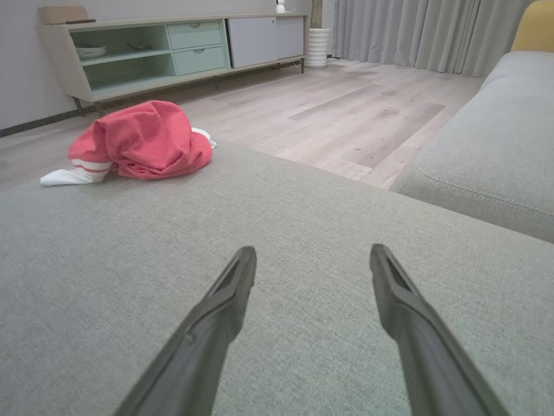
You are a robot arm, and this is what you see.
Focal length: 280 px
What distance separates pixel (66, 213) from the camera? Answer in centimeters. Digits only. 34.1
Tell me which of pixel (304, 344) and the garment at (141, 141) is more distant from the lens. garment at (141, 141)
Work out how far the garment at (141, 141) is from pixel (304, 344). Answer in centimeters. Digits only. 32.5
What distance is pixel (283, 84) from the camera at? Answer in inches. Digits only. 101.0
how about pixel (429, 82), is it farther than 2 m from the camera Yep.
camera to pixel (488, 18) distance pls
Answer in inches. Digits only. 102.1
